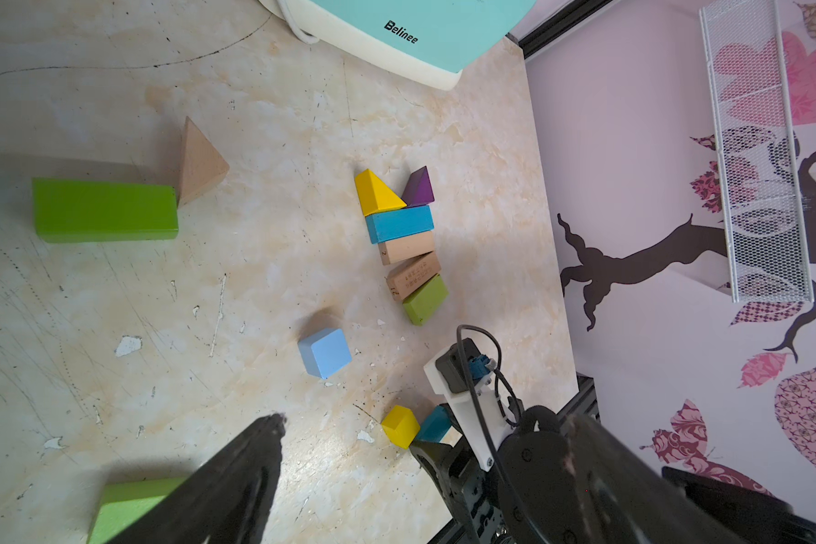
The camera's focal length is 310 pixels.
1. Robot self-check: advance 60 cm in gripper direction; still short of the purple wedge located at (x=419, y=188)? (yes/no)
No
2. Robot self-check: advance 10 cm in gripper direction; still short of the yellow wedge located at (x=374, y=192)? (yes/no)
Yes
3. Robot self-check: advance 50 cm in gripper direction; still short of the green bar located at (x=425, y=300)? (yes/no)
No
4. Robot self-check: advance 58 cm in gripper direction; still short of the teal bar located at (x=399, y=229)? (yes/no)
No
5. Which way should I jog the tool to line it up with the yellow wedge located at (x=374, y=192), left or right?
Left
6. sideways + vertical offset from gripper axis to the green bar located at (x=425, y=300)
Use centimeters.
0.8 cm to the right, 11.6 cm down
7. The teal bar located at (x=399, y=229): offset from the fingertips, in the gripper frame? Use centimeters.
2.3 cm to the left, 4.0 cm down, 26.6 cm forward
